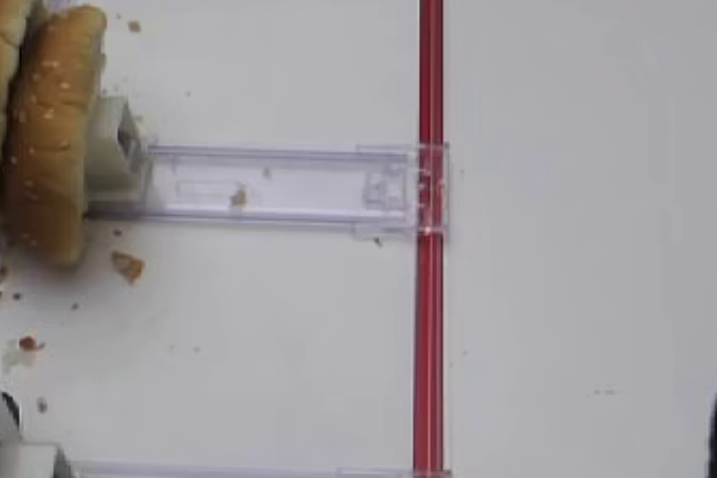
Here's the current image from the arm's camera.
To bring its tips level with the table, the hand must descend 0.216 m.
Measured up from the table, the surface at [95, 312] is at 0.000 m.
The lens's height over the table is 0.332 m.
